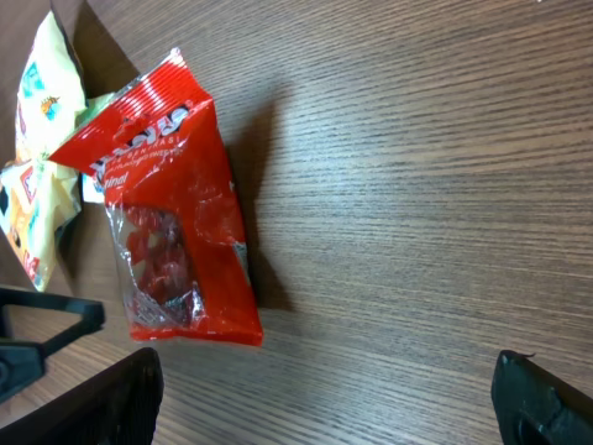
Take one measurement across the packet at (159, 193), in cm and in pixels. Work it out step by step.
Real span ≈ 13.8 cm
Opposite edges: (116, 97), (227, 340)
Apparent span = √((227 - 116)² + (340 - 97)²) = 267 px
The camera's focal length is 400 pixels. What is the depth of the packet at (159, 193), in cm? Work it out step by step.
Depth = focal length × real span / apparent span = 400 × 13.8 / 267 = 20.7 cm
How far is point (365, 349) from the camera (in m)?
0.194
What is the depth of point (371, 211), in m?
0.187
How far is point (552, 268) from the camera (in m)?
0.144
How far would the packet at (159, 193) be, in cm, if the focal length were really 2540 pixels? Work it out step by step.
Depth = focal length × real span / apparent span = 2540 × 13.8 / 267 = 131.3 cm
